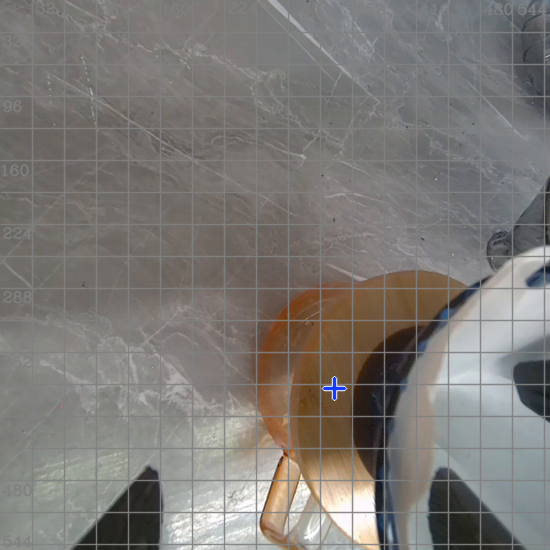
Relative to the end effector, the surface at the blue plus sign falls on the right.
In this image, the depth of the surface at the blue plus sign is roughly 14 centimeters.
